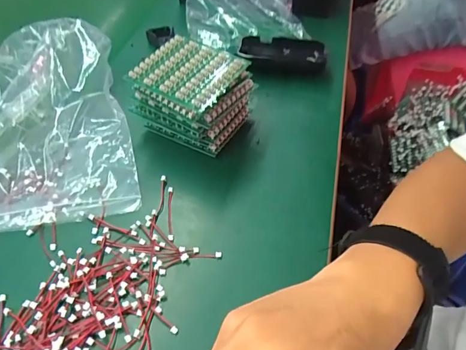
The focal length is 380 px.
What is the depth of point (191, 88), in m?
0.347
